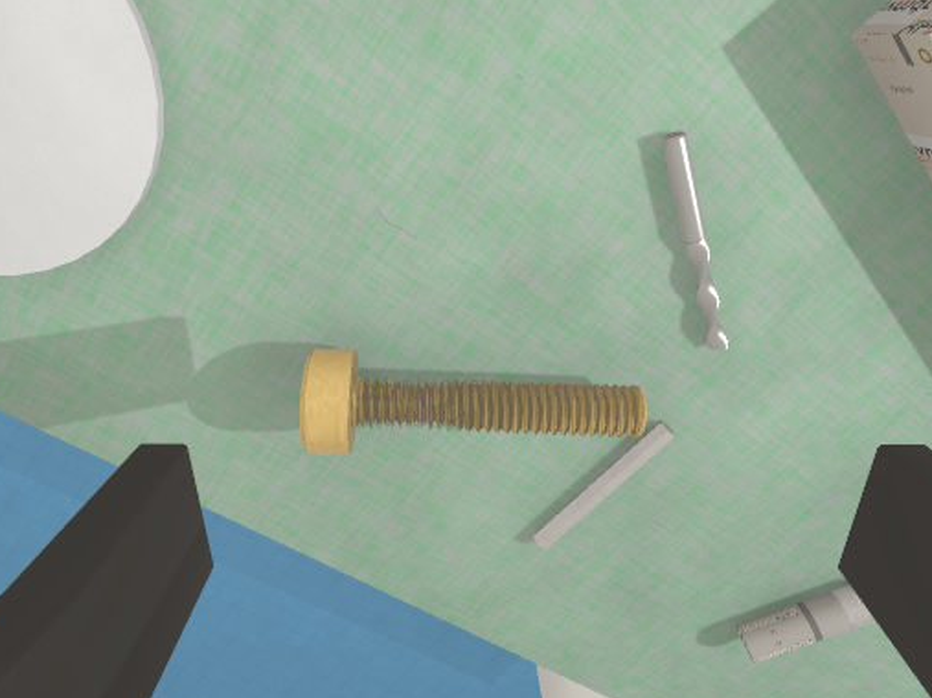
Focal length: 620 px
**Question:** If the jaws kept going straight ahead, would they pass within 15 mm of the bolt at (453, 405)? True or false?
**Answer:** False.

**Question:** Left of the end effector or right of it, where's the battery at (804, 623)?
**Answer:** With respect to the fingers, the battery at (804, 623) is located on the right.

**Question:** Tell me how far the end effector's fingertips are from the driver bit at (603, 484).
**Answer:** From the end effector fingertips to the driver bit at (603, 484) it is 127 mm.

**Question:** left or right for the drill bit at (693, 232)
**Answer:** From the hand's current position, the drill bit at (693, 232) is to the right.

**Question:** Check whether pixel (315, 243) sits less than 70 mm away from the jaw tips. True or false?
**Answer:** False.

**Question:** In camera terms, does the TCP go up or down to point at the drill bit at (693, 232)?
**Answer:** The gripper, to aim squarely at the drill bit at (693, 232), must move in the image up.

